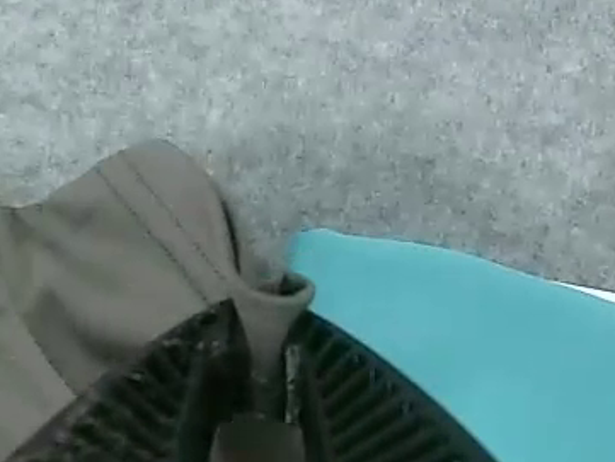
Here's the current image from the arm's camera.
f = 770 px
What depth would a depth sensor at the camera report for the folded teal shirt @ <590, 401> (inches)? -> 8.0 in
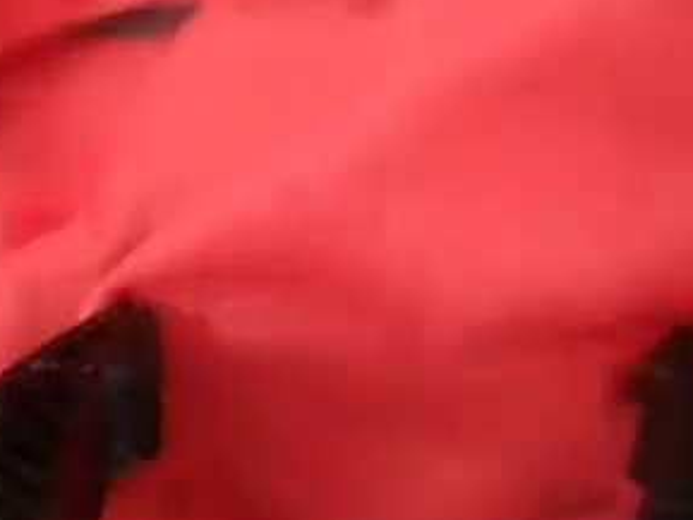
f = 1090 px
What depth would a depth sensor at the camera report for the surface at <562, 279> (inches)? -> 4.9 in
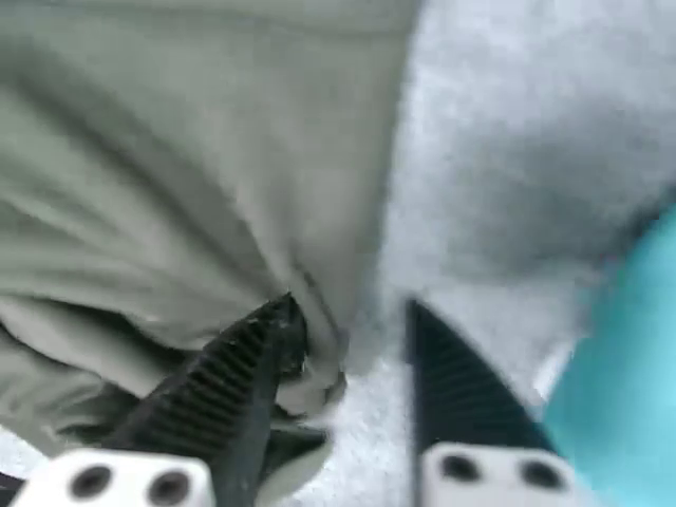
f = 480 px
What depth would a depth sensor at the camera report for the surface at <407, 268> (inches)? -> 5.3 in
